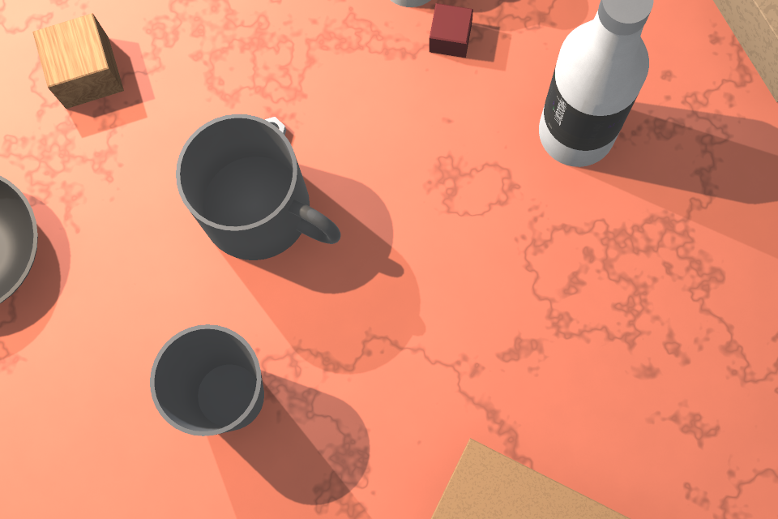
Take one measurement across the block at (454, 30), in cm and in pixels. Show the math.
True span: about 3.0 cm
Endpoints: (431, 27), (469, 33)
Span in pixels = sqrt((469 - 431)^2 + (33 - 27)^2) = 38 px
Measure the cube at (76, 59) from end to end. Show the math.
True span: about 6.4 cm
Endpoints: (65, 22), (90, 101)
Span in pixels = sqrt((90 - 65)^2 + (101 - 22)^2) = 83 px
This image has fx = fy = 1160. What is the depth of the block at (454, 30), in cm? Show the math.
Depth = focal length * true span / span in pixels = 1160 * 3.0 / 38 = 91.6 cm
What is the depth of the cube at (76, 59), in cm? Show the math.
Depth = focal length * true span / span in pixels = 1160 * 6.4 / 83 = 89.4 cm
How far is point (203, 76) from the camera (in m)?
0.928
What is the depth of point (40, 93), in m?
0.929
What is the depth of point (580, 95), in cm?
76.8
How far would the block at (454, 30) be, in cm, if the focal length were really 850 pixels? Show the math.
Depth = focal length * true span / span in pixels = 850 * 3.0 / 38 = 67.1 cm
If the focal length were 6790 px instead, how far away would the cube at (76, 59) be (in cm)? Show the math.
Depth = focal length * true span / span in pixels = 6790 * 6.4 / 83 = 523.6 cm
